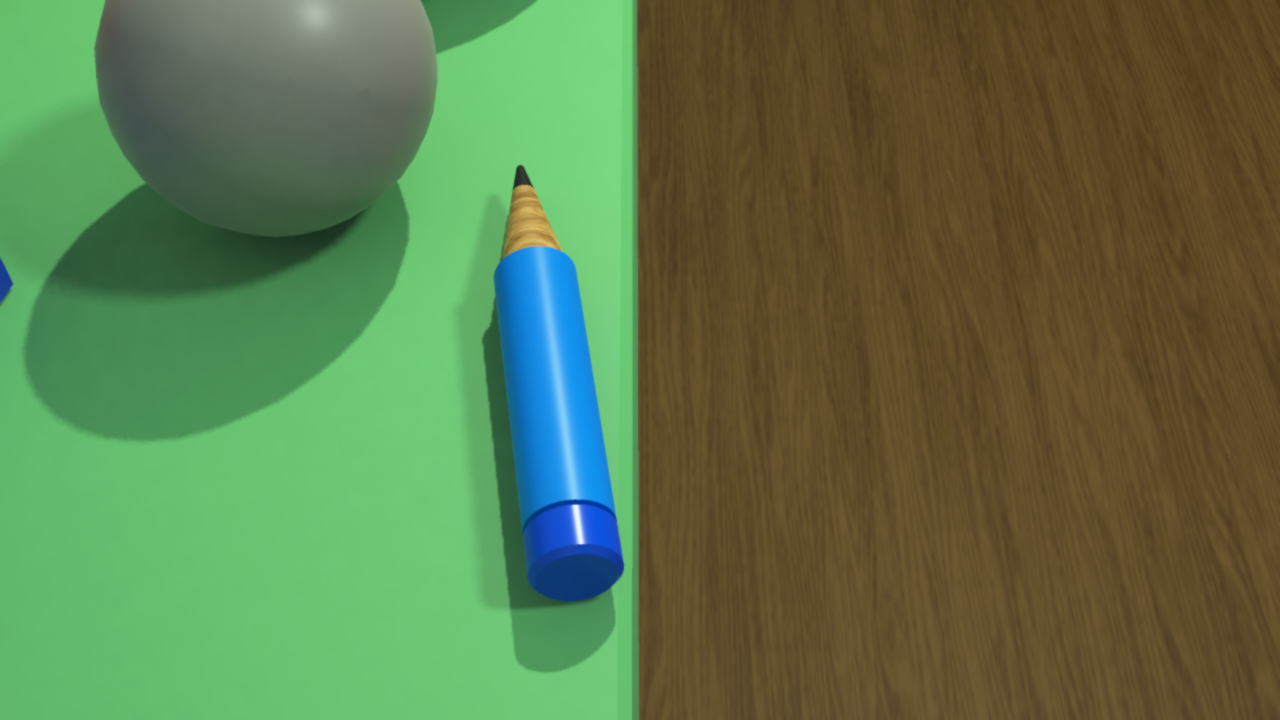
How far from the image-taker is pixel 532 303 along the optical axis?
0.825 ft

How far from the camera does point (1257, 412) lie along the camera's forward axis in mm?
1035

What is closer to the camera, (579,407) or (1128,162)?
(579,407)

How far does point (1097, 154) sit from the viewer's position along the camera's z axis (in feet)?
3.947

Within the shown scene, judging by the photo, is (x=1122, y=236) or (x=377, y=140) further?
(x=1122, y=236)

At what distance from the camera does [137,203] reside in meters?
0.291

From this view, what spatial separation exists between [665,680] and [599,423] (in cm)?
70.4

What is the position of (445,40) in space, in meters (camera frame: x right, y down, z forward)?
(-0.039, -0.065, 0.319)

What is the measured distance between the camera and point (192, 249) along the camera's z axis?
11.12 inches

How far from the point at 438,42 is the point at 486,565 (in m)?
0.127

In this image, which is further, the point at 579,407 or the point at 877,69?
the point at 877,69

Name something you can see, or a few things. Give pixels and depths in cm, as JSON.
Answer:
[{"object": "marker", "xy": [553, 411], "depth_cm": 23.7}]

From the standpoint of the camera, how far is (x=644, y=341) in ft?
3.594

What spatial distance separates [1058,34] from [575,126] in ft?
3.557

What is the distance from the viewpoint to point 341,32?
247 millimetres

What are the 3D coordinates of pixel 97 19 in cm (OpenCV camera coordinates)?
(-11.3, -7.1, 32.8)

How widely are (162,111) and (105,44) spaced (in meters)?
0.017

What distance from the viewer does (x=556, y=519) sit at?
224 mm
